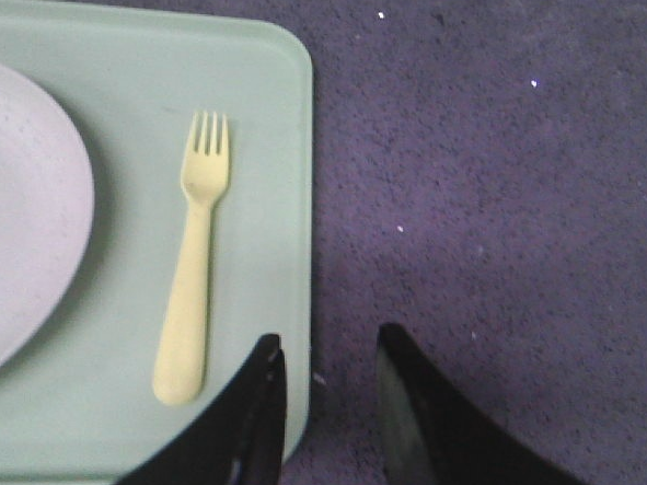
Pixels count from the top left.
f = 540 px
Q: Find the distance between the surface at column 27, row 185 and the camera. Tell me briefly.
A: About 28.5 centimetres.
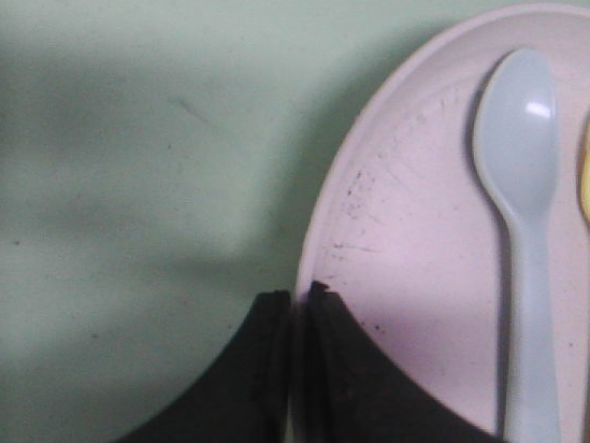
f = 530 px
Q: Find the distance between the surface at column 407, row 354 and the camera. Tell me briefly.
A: About 15.8 centimetres.
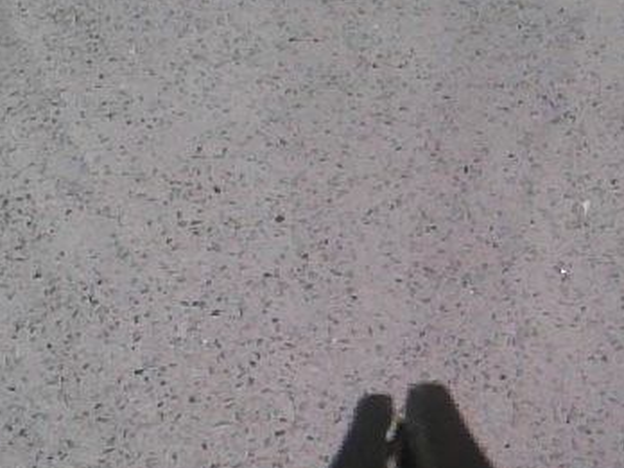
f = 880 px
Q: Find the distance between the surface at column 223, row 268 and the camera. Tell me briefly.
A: About 30.8 centimetres.
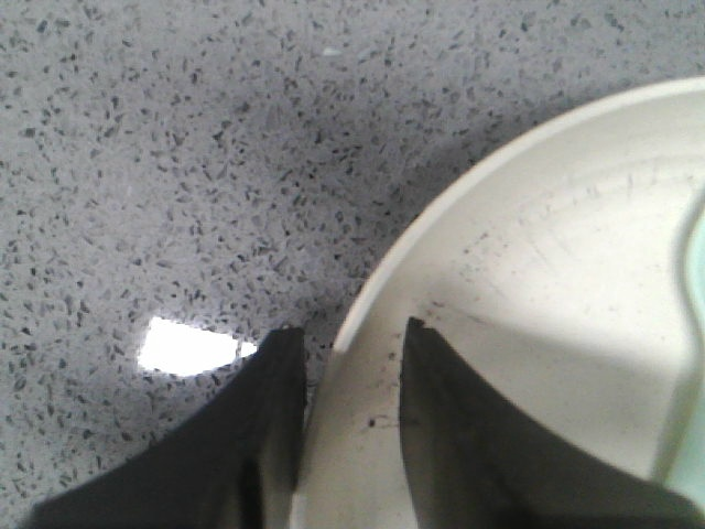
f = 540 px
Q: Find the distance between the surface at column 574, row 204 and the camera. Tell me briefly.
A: About 13.1 centimetres.
